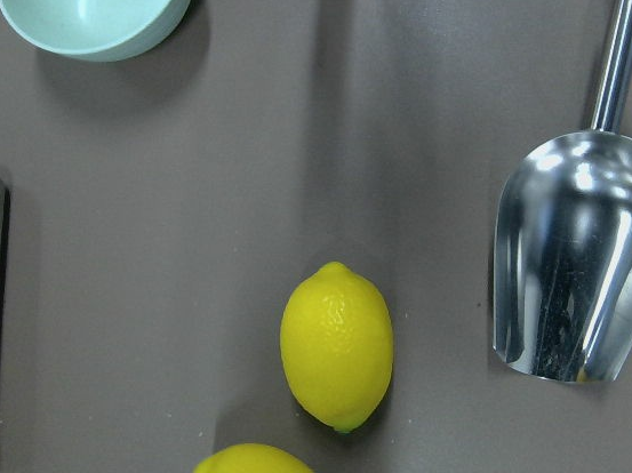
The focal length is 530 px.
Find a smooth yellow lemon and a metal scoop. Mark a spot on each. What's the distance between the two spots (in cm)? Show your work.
Smooth yellow lemon: pixel (336, 335), depth ≈ 27.8 cm
Metal scoop: pixel (590, 213), depth ≈ 30.4 cm
Gap across the image ≈ 15.9 cm
Depth gap = 30.4 - 27.8 = 2.6 cm
Distance = √(gap across the image² + depth gap²) = √(15.9² + 2.6²) = 16.1 cm
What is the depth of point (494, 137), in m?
0.347
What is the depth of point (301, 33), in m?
0.374
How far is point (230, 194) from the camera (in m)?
0.363
